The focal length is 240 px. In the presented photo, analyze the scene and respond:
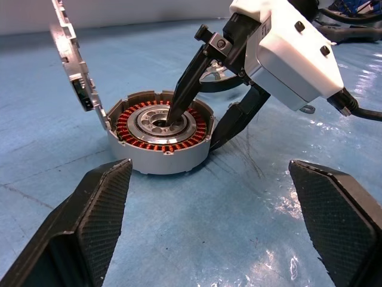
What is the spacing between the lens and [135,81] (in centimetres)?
32.6

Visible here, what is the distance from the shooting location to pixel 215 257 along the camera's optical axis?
0.14 meters

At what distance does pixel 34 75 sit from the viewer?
0.31 metres

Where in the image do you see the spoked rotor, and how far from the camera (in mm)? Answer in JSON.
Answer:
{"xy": [148, 124], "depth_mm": 199}

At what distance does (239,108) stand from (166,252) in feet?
0.41

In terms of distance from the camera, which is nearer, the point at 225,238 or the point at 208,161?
the point at 225,238

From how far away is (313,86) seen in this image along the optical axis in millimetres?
116

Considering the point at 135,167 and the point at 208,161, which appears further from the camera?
the point at 208,161

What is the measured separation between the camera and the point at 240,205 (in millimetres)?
169

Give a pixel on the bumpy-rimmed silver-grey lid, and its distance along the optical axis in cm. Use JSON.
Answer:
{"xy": [72, 66], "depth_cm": 12.9}

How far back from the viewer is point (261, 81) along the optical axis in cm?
12.3

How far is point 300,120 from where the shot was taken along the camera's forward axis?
278mm

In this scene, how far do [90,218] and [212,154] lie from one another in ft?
0.52

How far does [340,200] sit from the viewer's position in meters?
0.07

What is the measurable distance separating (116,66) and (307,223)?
35.1cm

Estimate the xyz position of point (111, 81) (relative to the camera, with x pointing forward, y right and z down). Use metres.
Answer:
(0.319, -0.109, -0.086)

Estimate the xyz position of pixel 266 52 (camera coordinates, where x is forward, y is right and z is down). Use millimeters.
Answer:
(111, 36, -43)

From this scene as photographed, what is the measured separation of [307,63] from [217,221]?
0.11 m

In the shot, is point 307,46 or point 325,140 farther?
point 325,140
